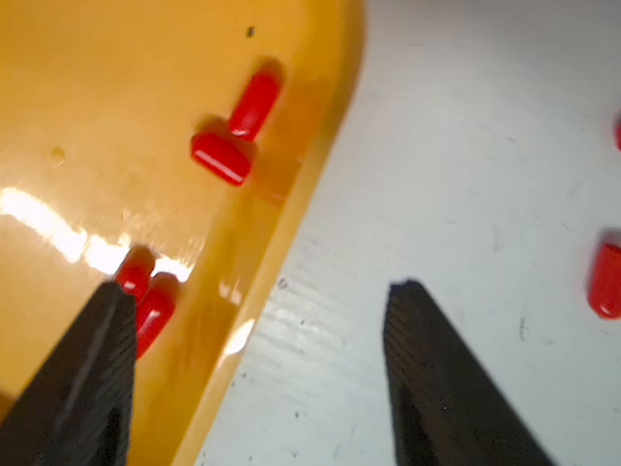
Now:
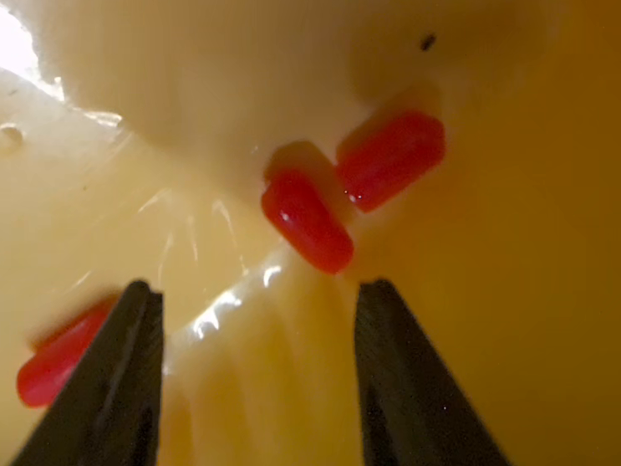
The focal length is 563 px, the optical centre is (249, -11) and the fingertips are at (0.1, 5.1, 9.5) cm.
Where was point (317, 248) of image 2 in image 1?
[231, 173]
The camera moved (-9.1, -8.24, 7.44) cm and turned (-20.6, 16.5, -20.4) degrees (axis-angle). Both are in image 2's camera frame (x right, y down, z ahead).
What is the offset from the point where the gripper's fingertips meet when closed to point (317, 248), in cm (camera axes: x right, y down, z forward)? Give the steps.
Same point in image 1: (231, 173)
Lens distortion: small
With the camera's turn undone = (231, 173) rotated by (20.6, -16.5, 20.4) degrees = (40, -76)
Shift in y = -76 - 248 = -324 px
Pixels from centre = -76 - (-11) = -65 px
Depth = (focal length · move down - pixels from centre · move ahead) / shift = (563 · (-8.24) - (-65) · 7.44) / (-324) = (-4639.12 - (-483.6)) / (-324) = -4155.52 / (-324) = 12.8 cm
Right of the camera ≈ 1.5 cm
Down from the camera ≈ 5.5 cm
From the fingertips = (right, down, depth) - fingertips = (1.5, 5.5, 12.8) - (0.1, 5.1, 9.5) = (1.4, 0.4, 3.3) cm
Between the fingers? no
